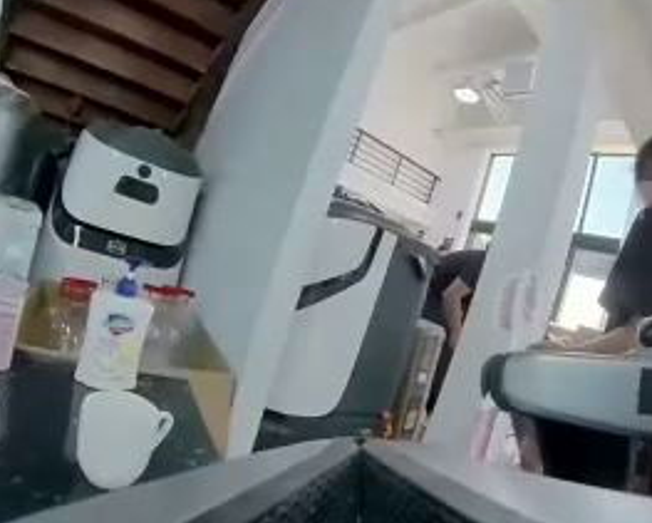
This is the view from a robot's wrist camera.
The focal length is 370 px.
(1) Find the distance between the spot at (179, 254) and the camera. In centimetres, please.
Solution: 151.7 cm.
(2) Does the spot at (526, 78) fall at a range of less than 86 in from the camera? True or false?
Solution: False.
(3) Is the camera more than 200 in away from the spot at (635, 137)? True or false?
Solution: False.
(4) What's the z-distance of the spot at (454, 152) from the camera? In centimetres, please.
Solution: 636.2 cm.
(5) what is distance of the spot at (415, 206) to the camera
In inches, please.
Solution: 249.4 in.
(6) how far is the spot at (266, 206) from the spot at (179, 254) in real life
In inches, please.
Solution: 24.1 in.
